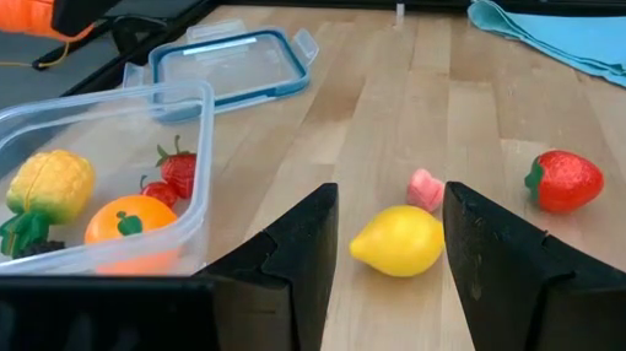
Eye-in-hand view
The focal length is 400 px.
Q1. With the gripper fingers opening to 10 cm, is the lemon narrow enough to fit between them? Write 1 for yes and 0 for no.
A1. 1

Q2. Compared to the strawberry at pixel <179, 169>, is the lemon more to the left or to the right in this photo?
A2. Right.

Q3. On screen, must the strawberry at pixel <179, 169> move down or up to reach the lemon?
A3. Down.

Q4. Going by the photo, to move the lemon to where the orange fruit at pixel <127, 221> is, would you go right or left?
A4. Left.

